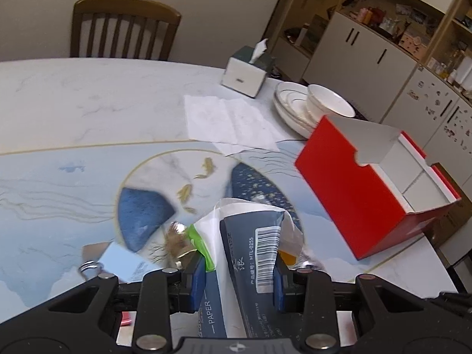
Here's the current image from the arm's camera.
(1) Check whether the tissue box measures more than 4 cm from side to side. Return a boolean.
Solution: True
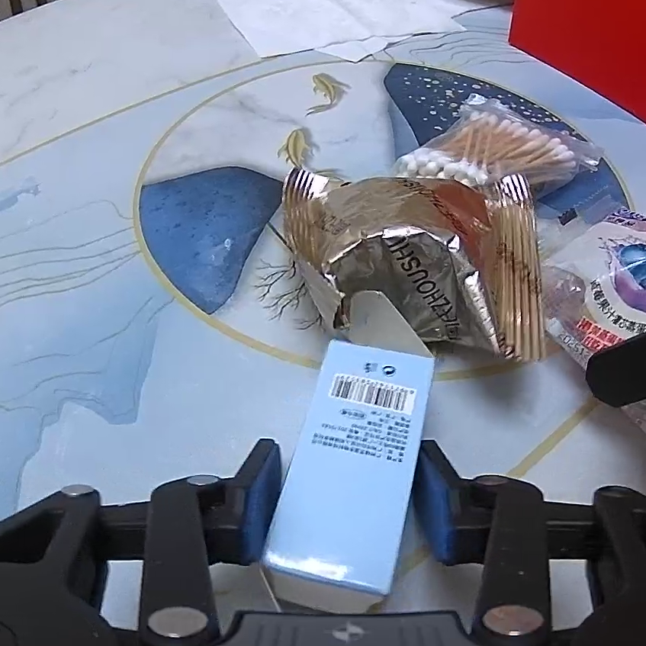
(2) Check whether the blue box measures more than 5.3 cm from side to side. Return a boolean.
Solution: False
